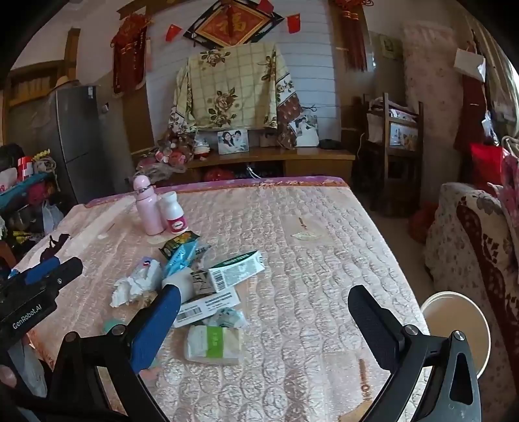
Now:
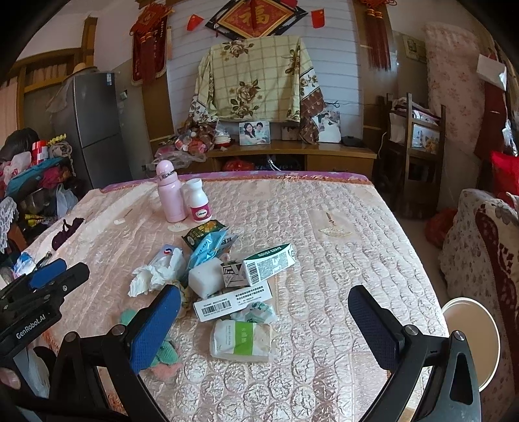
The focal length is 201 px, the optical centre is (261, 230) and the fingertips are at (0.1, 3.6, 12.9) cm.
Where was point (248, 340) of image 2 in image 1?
[218, 343]
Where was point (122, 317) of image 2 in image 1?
[106, 327]
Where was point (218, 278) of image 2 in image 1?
[189, 287]
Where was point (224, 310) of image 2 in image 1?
[196, 316]
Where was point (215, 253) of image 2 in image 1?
[188, 262]
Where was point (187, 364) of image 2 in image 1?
[165, 367]
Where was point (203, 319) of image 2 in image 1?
[177, 325]
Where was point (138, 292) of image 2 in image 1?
[119, 303]
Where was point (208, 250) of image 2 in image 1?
[181, 260]
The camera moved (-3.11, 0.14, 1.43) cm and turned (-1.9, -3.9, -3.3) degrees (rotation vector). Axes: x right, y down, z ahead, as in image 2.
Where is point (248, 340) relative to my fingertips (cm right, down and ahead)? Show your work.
Match in image 1: (218, 343)
Lens distortion: too large to triangulate
Depth by eye ≈ 21.9 cm
Right of the camera ≈ -1.6 cm
Down from the camera ≈ 13.4 cm
Offset = (right, down, depth) − fingertips = (-1.6, 13.4, 21.9) − (0.1, 3.6, 12.9) = (-1.7, 9.8, 9.0) cm
Would closing now pinch that exact spot? no
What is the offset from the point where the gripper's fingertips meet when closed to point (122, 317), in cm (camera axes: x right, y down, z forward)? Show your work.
Match in image 1: (106, 327)
Lens distortion: too large to triangulate
Depth by eye ≈ 20.8 cm
Right of the camera ≈ -19.2 cm
Down from the camera ≈ 12.1 cm
Offset = (right, down, depth) − fingertips = (-19.2, 12.1, 20.8) − (0.1, 3.6, 12.9) = (-19.3, 8.5, 7.9) cm
Would closing now pinch that exact spot? no
